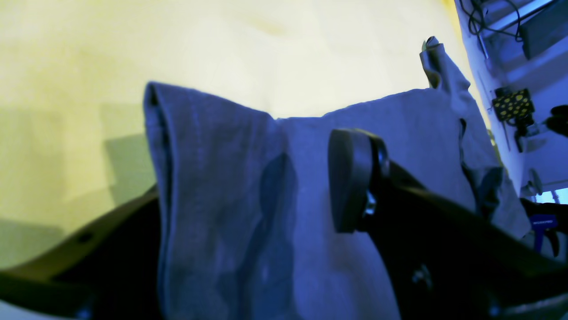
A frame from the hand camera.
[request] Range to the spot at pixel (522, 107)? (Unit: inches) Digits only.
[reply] 24.8
